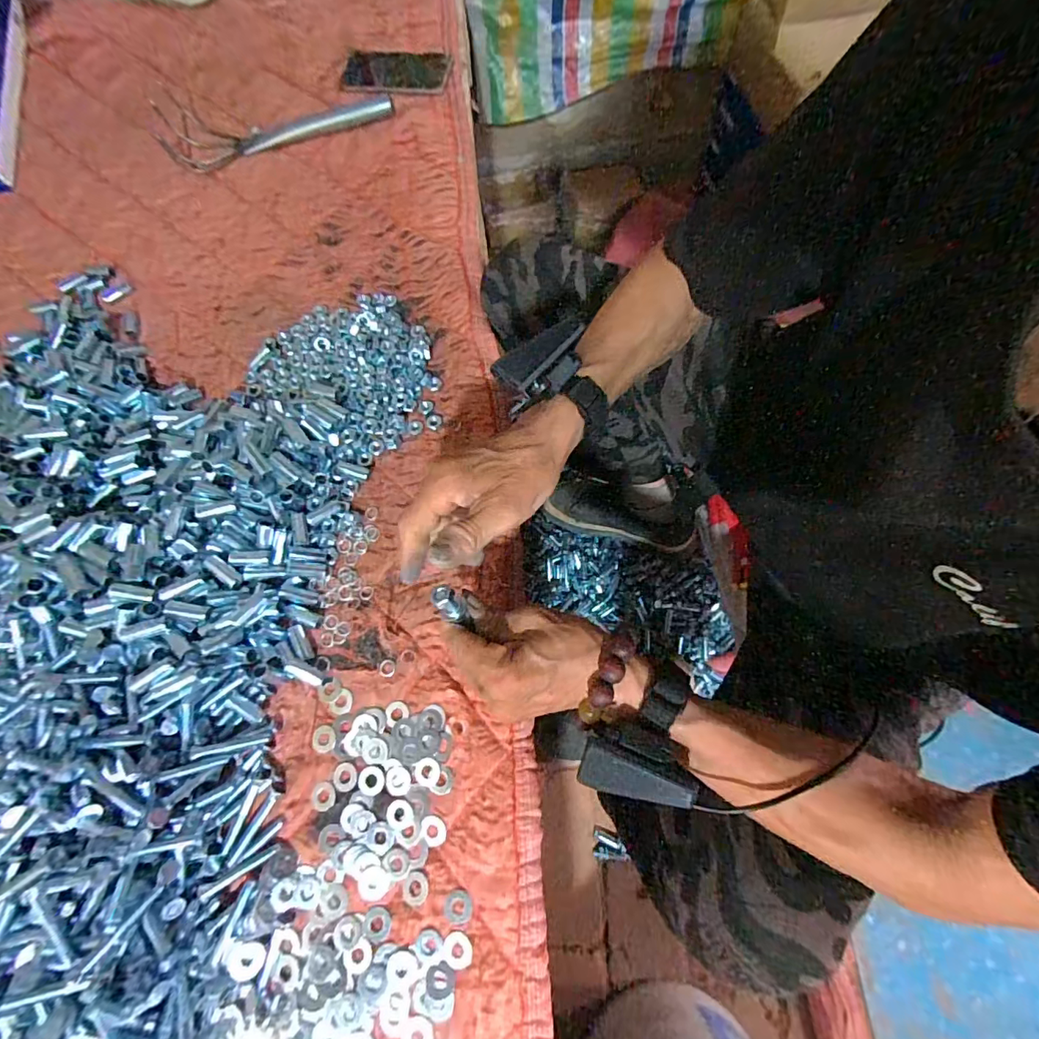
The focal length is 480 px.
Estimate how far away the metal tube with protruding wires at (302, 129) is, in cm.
65.0
